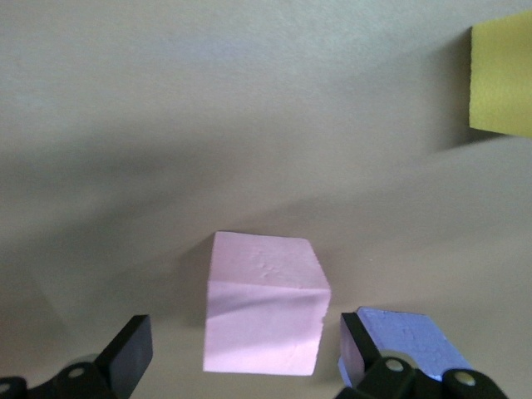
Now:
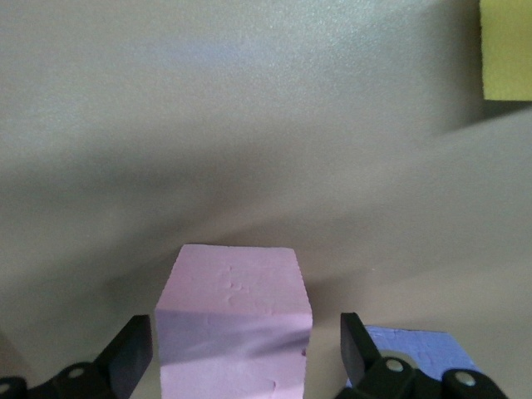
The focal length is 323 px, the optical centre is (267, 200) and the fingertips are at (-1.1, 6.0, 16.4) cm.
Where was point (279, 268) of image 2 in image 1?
[299, 254]
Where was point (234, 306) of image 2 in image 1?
[270, 281]
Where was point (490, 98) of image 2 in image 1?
[474, 127]
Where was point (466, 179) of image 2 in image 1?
[451, 190]
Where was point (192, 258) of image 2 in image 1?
[227, 243]
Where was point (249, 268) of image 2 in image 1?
[275, 253]
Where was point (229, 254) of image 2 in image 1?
[257, 241]
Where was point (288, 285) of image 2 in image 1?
[309, 267]
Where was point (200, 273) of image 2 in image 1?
[236, 255]
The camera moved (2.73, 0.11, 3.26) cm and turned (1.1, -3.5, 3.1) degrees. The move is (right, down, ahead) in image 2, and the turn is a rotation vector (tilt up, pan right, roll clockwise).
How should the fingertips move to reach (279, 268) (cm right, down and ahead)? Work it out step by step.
In image 1: (299, 254)
Lens distortion: small
With the camera's turn undone = (299, 254) rotated by (-1.1, 3.5, -3.1) degrees = (322, 258)
Shift in x = 322 - 279 = 43 px
Pixels from centre = 322 - 267 = 55 px
Depth = (focal length × move right - pixels from centre × move ahead) / shift = (323 × 2.73 - 55 × 3.26) / 43 = (881.79 - 179.3) / 43 = 702.49 / 43 = 16.3 cm
Right of the camera = (x - centre x) × depth / focal length = (279 - 267) × 16.3 / 323 = 0.6 cm
Down from the camera = (y - centre y) × depth / focal length = (268 - 200) × 16.3 / 323 = 3.4 cm
Offset = (right, down, depth) - fingertips = (0.6, 3.4, 16.3) - (-1.1, 6.0, 16.4) = (1.7, -2.6, -0.1) cm
Between the fingers? no
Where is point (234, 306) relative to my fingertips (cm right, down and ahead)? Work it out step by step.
In image 1: (270, 281)
Lens distortion: small
With the camera's turn undone = (270, 281) rotated by (-1.1, 3.5, -3.1) degrees = (294, 287)
Shift in x = 294 - 234 = 60 px
Pixels from centre = 294 - 267 = 27 px
Depth = (focal length × move right - pixels from centre × move ahead) / shift = (323 × 2.73 - 27 × 3.26) / 60 = (881.79 - 88.02) / 60 = 793.77 / 60 = 13.2 cm
Right of the camera = (x - centre x) × depth / focal length = (234 - 267) × 13.2 / 323 = -1.3 cm
Down from the camera = (y - centre y) × depth / focal length = (306 - 200) × 13.2 / 323 = 4.3 cm
Offset = (right, down, depth) - fingertips = (-1.3, 4.3, 13.2) - (-1.1, 6.0, 16.4) = (-0.2, -1.7, -3.2) cm
Between the fingers? no
